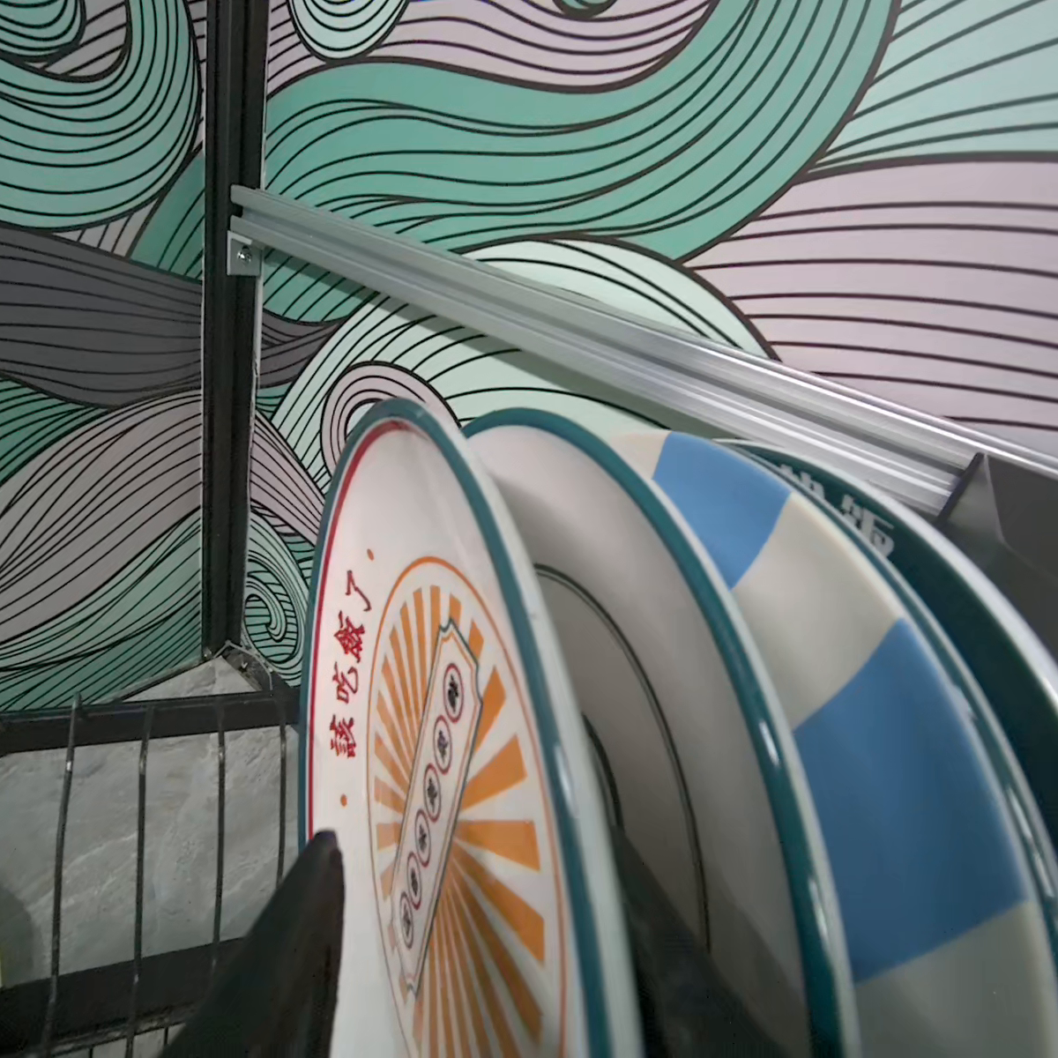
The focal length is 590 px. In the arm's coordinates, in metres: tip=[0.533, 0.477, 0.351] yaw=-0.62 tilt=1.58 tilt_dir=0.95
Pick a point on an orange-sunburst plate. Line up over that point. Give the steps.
Orange-sunburst plate: pixel (444, 733)
Where the gripper would land: (456, 860)
Offset right in the image: about -0.003 m
Offset up in the image: about 0.023 m
Image right, in the arm's axes = (cos(yaw), sin(yaw)) = (cos(-0.62), sin(-0.62)) = (0.814, -0.581)
Image up, in the arm's axes = (-sin(yaw), cos(yaw)) = (0.581, 0.814)
Move = offset right * image right + offset up * image up = -0.003 * (0.814, -0.581) + 0.023 * (0.581, 0.814) = (0.011, 0.020) m
Goal = tip + move = (0.533, 0.477) + (0.011, 0.020) = (0.544, 0.497) m
Distance to move = sqrt(0.011^2 + 0.020^2) = 0.023 m
Already lined up (within 0.02 m)? 0.023 >= 0.02, so no
